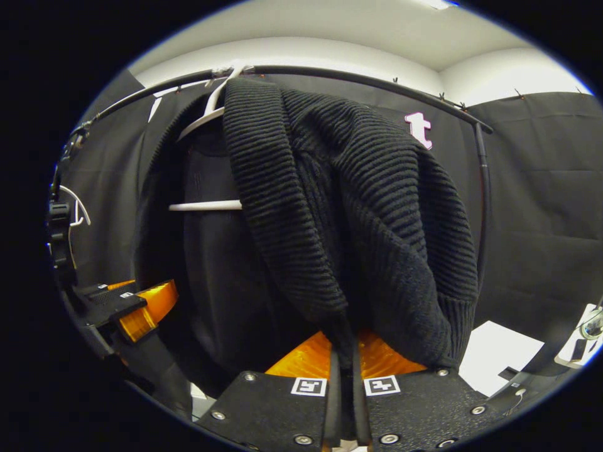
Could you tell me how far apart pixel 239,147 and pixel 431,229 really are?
4.3 inches
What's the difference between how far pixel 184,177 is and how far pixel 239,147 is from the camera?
4.0 inches
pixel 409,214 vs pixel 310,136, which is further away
pixel 310,136
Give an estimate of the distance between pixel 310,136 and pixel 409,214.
2.7 inches
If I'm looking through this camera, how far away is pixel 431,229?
3.4 inches
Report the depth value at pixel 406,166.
2.9 inches
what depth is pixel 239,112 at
3.6 inches
